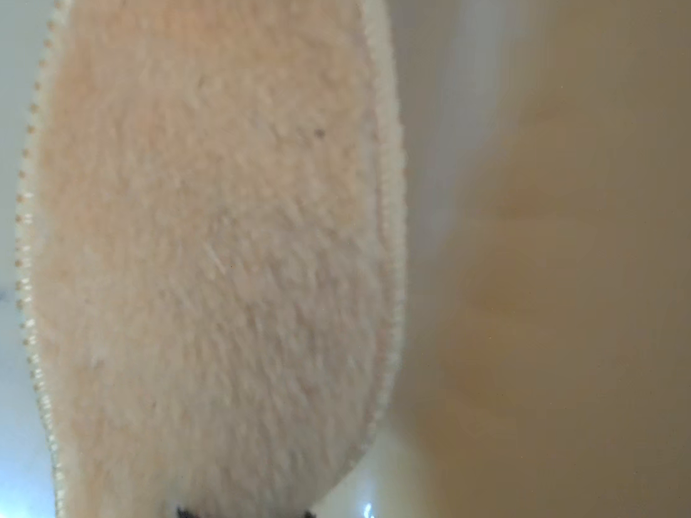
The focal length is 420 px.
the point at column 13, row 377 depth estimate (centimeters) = 8
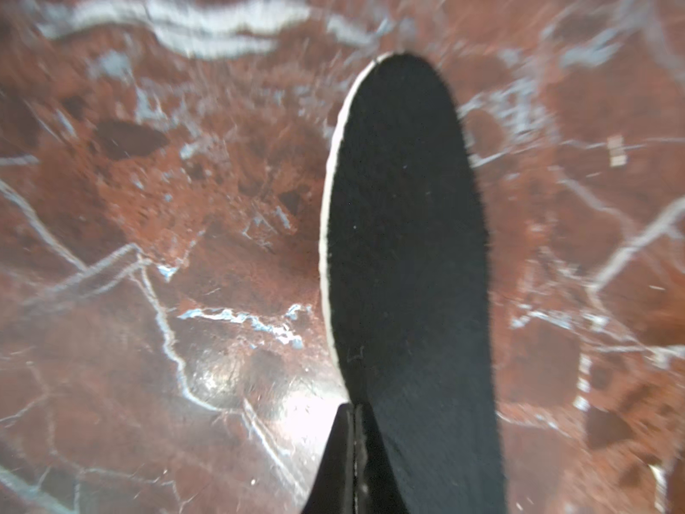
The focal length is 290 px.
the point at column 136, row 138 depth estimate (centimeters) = 12
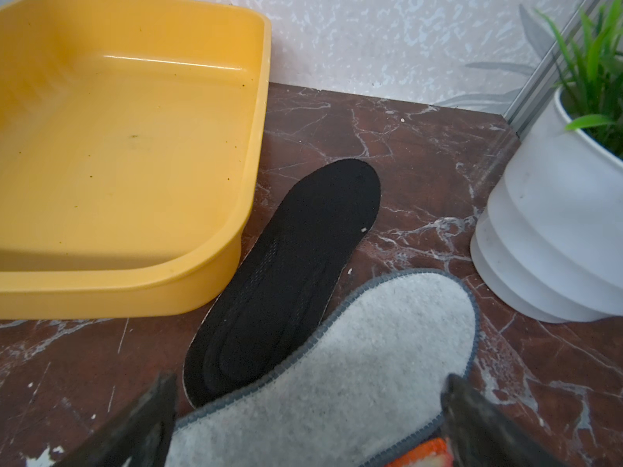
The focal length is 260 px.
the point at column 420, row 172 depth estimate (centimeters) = 29
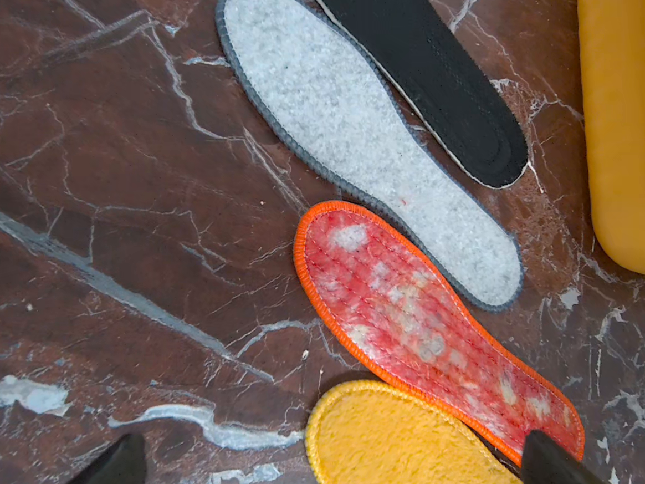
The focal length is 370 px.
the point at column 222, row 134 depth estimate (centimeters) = 22
